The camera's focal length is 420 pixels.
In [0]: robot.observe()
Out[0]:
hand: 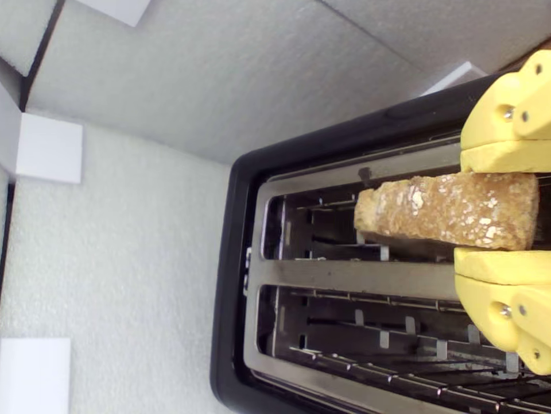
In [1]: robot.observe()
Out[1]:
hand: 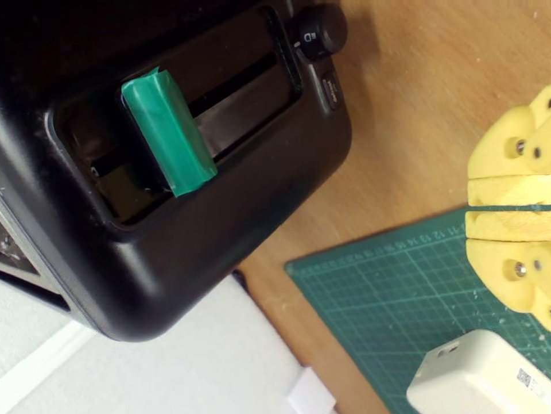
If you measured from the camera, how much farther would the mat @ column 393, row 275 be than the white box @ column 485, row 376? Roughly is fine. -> by 7 cm
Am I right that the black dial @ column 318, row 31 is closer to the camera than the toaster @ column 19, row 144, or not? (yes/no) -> No
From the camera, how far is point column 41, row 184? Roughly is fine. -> I'd say 19 cm.
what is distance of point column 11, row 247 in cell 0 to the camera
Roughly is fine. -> Somewhere near 40 cm.
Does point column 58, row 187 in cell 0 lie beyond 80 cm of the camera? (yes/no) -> No
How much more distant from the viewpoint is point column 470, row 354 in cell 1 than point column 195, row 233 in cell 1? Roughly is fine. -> by 19 cm
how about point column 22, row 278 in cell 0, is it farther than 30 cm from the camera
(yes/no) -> Yes
